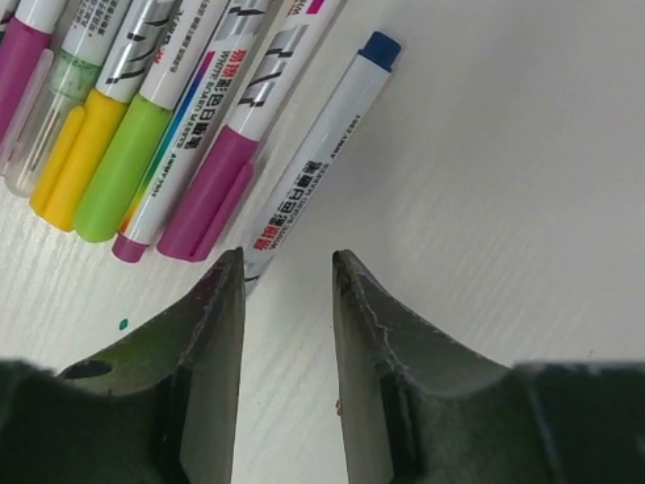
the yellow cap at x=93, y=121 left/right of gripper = Left
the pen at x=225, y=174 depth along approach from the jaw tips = 20 millimetres
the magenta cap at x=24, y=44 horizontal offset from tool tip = 68 millimetres to the left
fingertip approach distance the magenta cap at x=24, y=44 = 42 millimetres
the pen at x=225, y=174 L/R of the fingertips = Left
